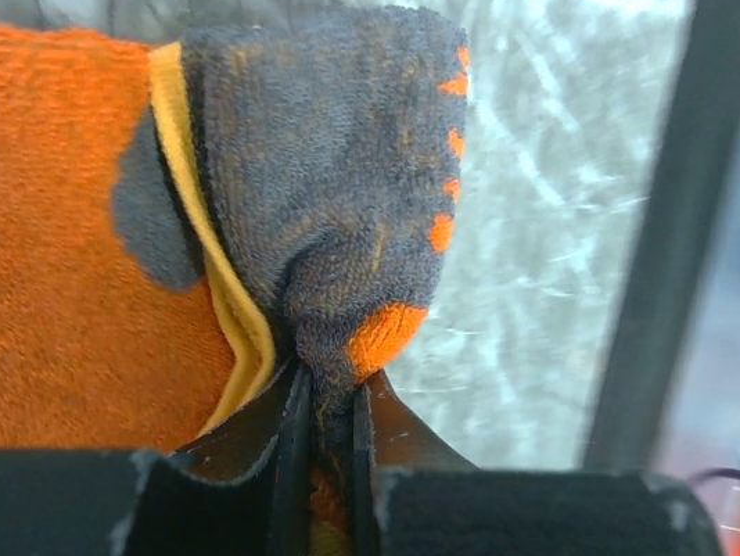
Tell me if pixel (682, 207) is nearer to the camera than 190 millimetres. No
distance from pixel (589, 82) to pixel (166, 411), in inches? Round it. Looks like 8 inches.
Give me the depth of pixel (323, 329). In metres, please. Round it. The depth is 0.12 metres.
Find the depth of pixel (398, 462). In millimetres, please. Estimated at 75 millimetres.
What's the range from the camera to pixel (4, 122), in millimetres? I'd say 93 millimetres.
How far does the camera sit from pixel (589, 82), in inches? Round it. Pixel (589, 82) sits about 9 inches away.
